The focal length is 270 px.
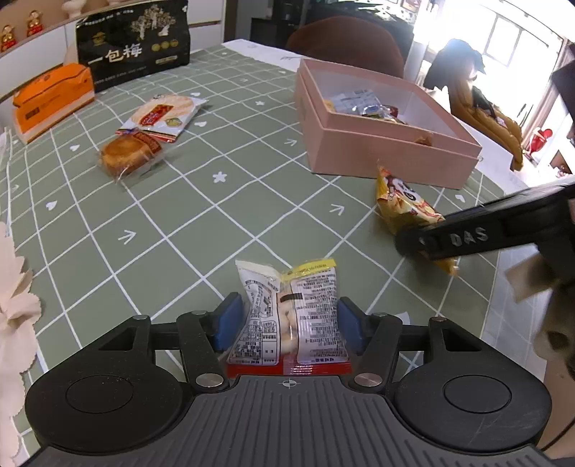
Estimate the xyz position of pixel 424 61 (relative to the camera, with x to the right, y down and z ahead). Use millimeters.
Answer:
(1214, -1554, 1782)

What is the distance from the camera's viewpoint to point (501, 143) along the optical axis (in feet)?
4.244

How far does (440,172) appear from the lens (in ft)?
0.870

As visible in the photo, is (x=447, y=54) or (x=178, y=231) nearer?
(x=178, y=231)

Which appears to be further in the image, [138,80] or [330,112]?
[138,80]

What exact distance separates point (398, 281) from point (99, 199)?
10.64 inches

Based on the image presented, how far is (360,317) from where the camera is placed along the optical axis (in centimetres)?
10.6

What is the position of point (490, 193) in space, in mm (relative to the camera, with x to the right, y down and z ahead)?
(295, -64, 305)

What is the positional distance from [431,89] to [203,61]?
6.223ft

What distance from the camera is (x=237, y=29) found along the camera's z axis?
8.037 ft

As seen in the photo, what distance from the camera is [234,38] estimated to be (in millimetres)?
2516

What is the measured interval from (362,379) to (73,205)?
269 millimetres

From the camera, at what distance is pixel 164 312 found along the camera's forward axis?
155 millimetres

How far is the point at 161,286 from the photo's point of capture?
166 millimetres

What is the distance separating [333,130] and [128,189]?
0.195 metres

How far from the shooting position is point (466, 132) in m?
0.262

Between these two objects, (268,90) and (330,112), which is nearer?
(330,112)
